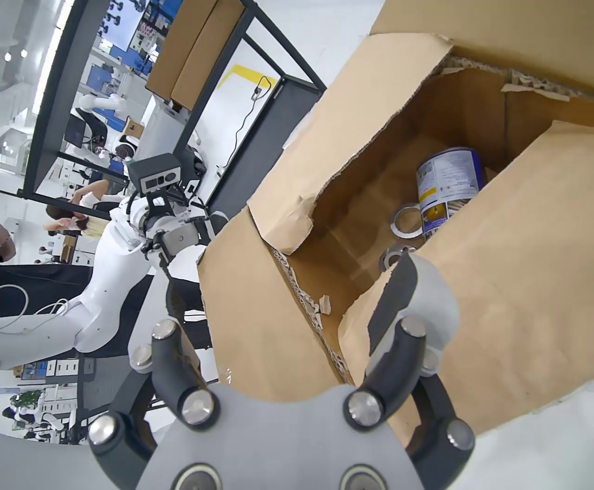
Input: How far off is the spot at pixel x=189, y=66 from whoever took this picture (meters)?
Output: 0.558 m, roughly.
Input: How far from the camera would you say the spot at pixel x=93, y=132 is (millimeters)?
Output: I'd say 1551 mm.
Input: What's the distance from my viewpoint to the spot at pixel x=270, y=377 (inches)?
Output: It's 8.0 in away.
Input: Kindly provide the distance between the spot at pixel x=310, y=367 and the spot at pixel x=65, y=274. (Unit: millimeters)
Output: About 857 mm.
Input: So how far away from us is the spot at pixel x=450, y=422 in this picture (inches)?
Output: I'd estimate 2.5 in.
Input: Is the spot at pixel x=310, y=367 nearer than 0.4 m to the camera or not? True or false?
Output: True
